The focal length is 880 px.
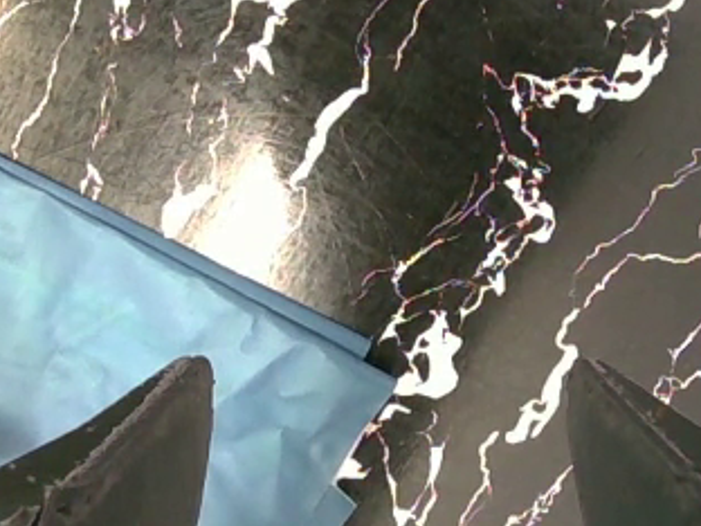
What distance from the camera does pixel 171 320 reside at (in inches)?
14.88

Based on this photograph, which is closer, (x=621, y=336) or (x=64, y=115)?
(x=64, y=115)

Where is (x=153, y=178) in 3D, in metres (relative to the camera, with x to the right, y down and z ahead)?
(-0.080, -0.035, 0.365)

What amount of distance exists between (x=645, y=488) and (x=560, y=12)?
0.928ft

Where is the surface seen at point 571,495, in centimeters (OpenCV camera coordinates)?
(10.3, 10.8, 40.3)

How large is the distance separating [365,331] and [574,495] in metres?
0.13

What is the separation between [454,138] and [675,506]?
0.28m

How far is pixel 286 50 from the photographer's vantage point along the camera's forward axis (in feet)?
1.16

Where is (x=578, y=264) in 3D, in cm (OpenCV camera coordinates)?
(9.9, 0.0, 37.5)

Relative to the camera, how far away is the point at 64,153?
36.2 centimetres

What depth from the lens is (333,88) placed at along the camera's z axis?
356mm

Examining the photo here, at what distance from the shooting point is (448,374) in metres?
0.39

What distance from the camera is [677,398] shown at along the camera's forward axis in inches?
15.40

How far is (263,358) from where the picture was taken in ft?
1.25

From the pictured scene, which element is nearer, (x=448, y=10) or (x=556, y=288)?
(x=448, y=10)

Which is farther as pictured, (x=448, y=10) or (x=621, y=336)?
(x=621, y=336)

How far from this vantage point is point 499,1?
348mm

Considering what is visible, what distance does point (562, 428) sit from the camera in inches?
15.52

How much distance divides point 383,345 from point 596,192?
112 mm

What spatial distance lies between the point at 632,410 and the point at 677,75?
0.915ft

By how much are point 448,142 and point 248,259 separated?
0.317 feet
